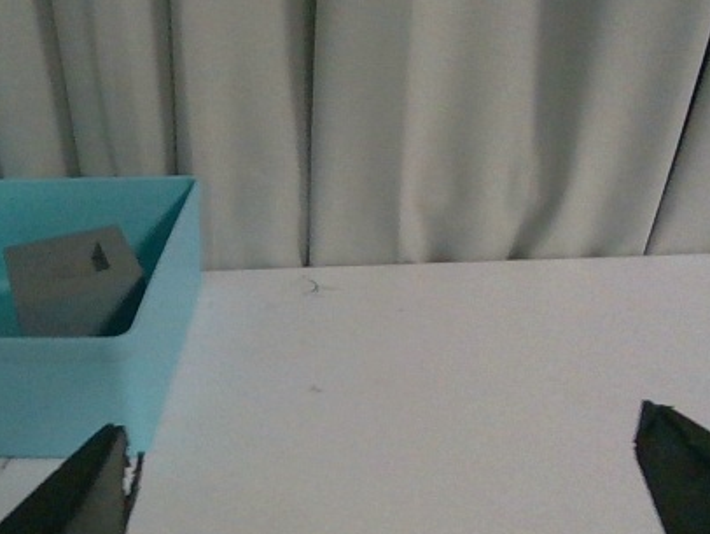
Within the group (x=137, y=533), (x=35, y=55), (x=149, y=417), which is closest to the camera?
(x=137, y=533)

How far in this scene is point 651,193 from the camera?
0.63m

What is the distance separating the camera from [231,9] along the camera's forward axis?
52.2 centimetres

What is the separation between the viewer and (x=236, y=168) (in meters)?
0.59

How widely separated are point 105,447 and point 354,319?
49.7 cm

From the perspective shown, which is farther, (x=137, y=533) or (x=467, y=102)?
(x=467, y=102)

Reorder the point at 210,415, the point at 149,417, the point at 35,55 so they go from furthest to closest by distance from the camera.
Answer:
1. the point at 35,55
2. the point at 210,415
3. the point at 149,417

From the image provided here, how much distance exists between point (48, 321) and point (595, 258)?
0.49 metres

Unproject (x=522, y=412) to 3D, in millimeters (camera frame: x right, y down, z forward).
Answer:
(115, 101, 494)

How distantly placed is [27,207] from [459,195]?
38.1cm

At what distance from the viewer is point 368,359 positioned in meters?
0.54

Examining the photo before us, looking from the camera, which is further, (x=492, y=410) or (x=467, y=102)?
(x=467, y=102)

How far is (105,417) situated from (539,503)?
0.879ft

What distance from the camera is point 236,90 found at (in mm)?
558

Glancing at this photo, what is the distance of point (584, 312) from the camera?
1.973ft

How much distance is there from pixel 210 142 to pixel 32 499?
52.1 cm

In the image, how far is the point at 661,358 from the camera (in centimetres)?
54.9

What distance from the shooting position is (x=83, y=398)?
40.5 cm

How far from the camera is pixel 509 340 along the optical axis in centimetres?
56.5

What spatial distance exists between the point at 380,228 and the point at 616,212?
21.4cm

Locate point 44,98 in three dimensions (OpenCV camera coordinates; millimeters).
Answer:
(-253, -137, 549)

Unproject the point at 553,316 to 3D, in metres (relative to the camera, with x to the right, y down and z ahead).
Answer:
(0.165, 0.041, 0.596)
